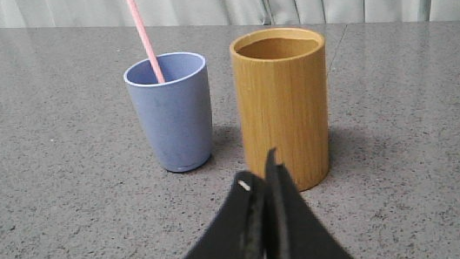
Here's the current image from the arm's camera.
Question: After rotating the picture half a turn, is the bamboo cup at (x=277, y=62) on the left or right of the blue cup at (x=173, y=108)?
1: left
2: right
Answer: 1

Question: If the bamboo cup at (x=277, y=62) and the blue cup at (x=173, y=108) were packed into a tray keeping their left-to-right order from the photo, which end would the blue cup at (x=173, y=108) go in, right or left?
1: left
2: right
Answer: 1

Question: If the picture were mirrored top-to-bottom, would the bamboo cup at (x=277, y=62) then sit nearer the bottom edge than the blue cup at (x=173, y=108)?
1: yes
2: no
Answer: 1

